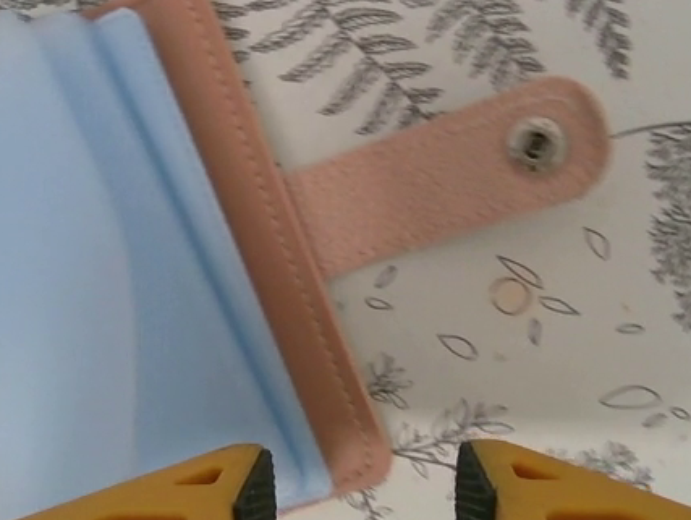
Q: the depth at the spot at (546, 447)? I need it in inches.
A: That's 5.0 inches.
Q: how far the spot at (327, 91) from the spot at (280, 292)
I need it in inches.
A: 1.6 inches or so.
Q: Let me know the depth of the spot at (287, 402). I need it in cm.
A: Somewhere near 12.7 centimetres.
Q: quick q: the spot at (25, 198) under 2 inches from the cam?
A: No
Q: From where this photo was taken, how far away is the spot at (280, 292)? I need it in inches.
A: 4.9 inches.
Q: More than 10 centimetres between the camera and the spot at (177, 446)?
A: Yes
